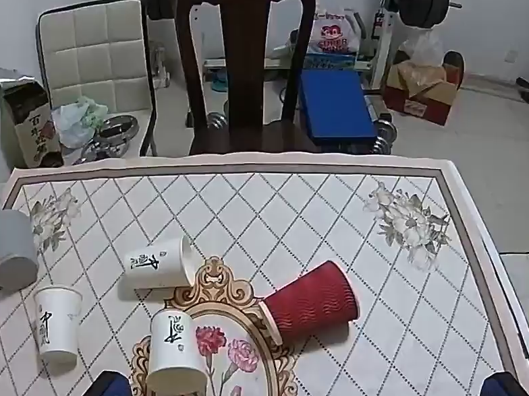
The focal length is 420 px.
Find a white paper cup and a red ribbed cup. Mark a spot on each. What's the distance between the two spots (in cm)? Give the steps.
White paper cup: at (175, 362), depth ~ 44.2 cm
Red ribbed cup: at (318, 302), depth ~ 50.8 cm
Gap in the image plane ~ 17.4 cm
Depth gap = 50.8 - 44.2 = 6.6 cm
Total distance = sqrt(gap in the image plane**2 + depth gap**2) = sqrt(17.4**2 + 6.6**2) = 18.6 cm
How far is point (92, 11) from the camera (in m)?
1.074
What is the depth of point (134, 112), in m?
1.335
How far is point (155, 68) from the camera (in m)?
2.164
